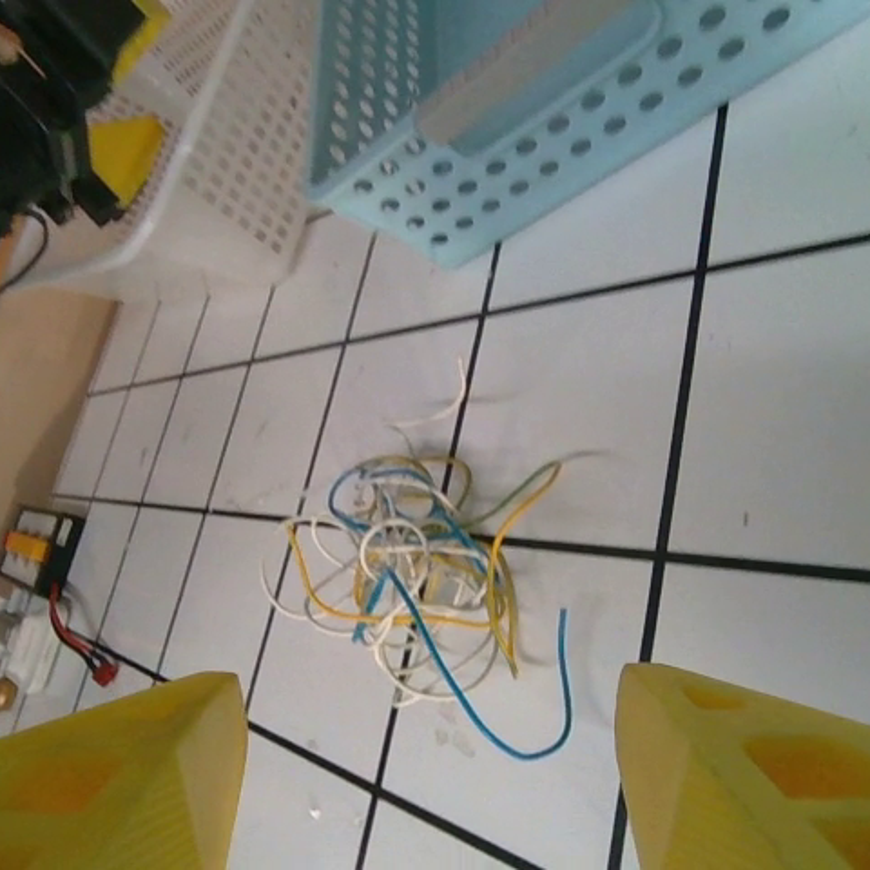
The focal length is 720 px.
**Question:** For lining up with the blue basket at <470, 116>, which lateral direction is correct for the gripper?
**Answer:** right

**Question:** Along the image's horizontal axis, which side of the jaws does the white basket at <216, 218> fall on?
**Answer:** left

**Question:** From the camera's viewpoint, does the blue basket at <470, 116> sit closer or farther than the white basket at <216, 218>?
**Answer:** closer

